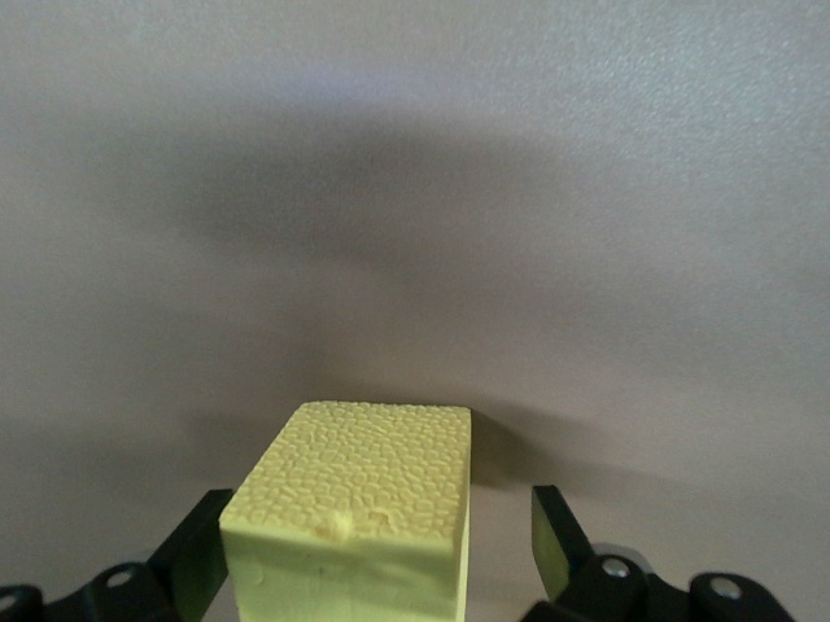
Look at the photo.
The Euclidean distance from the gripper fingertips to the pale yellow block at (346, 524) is 49 millimeters.
